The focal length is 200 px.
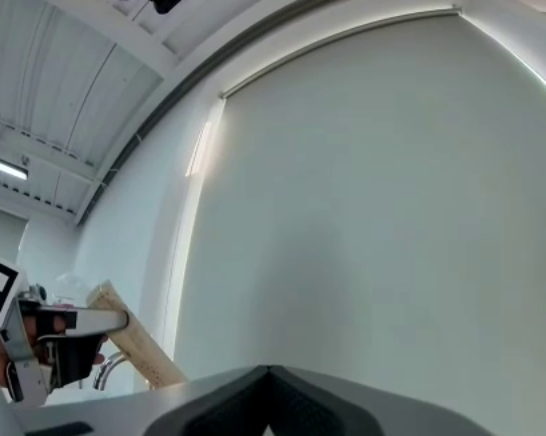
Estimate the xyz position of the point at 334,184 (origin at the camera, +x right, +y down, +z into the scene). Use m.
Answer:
(0.177, -0.100, 0.586)

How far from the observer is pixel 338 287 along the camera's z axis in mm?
441

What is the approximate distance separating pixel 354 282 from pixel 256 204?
420 mm

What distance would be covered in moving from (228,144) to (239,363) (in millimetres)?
973

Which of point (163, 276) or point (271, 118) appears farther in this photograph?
point (271, 118)

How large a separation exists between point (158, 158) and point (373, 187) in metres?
1.171

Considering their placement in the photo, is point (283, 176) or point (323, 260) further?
point (283, 176)

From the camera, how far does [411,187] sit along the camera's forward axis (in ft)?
1.519

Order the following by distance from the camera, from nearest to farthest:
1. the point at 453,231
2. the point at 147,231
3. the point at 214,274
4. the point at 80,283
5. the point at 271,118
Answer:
the point at 453,231 → the point at 214,274 → the point at 147,231 → the point at 271,118 → the point at 80,283

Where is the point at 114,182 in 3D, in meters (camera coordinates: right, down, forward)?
(-1.802, -0.491, 2.001)

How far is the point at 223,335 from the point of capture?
53.2 centimetres

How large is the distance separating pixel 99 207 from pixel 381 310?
3000 mm

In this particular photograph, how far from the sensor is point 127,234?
3.055 ft

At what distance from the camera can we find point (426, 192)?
43.8cm

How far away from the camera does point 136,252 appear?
752 millimetres

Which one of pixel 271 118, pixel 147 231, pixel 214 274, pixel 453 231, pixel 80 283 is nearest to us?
pixel 453 231

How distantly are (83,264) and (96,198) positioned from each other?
4.646 ft

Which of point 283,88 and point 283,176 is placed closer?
point 283,176

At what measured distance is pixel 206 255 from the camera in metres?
0.735

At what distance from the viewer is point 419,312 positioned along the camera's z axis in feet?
1.075

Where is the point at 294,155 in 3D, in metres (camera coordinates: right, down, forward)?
(0.076, -0.227, 0.732)

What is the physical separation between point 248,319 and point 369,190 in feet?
1.600

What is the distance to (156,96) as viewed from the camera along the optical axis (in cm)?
148.1
